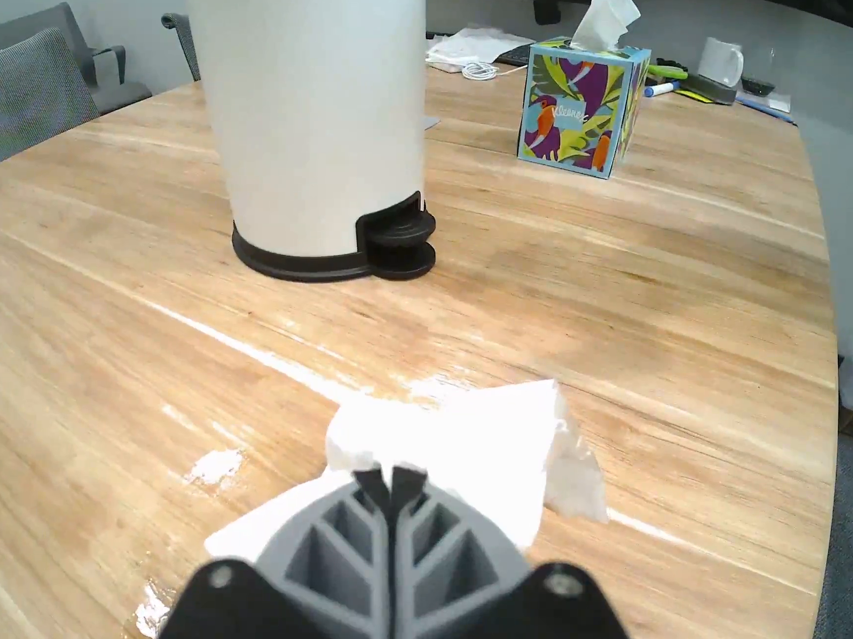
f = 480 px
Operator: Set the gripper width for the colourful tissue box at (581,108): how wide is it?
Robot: 4.8 inches
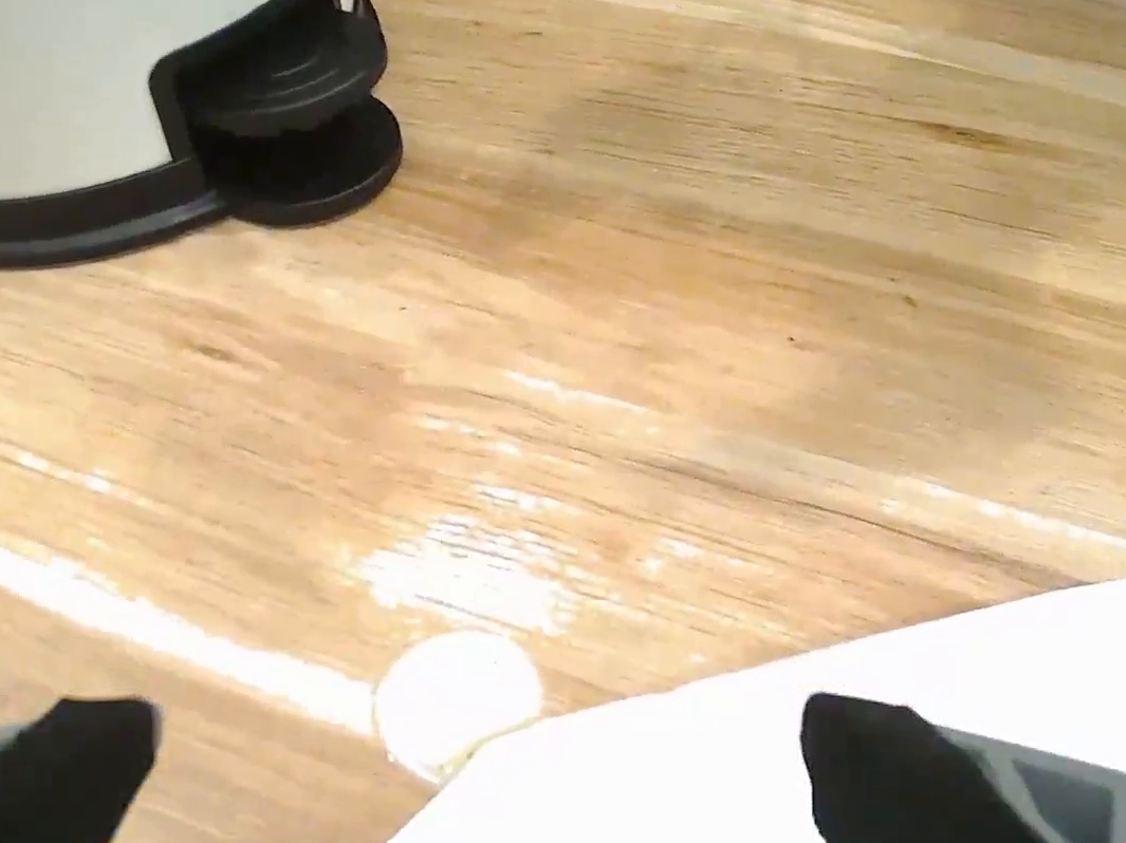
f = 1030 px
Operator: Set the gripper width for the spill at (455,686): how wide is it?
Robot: 1.3 inches
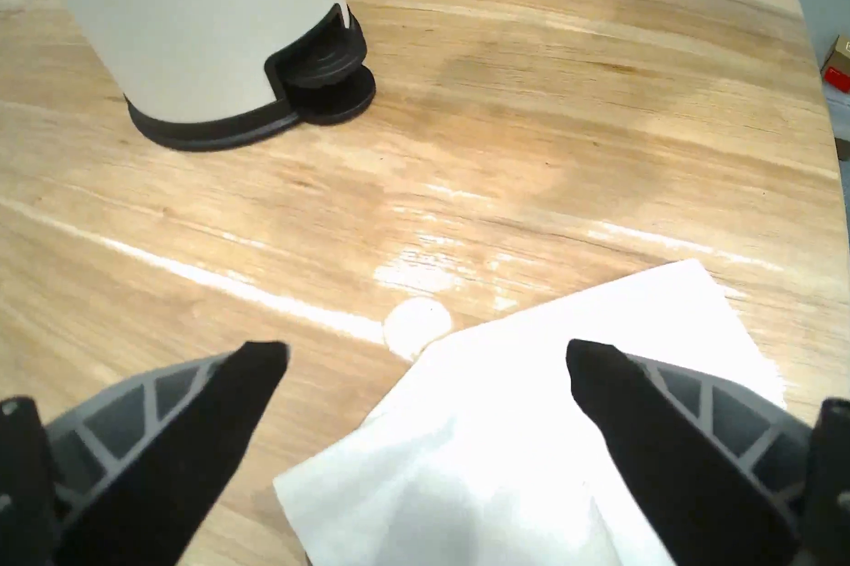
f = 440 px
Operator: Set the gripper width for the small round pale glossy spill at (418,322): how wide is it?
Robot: 1.3 inches
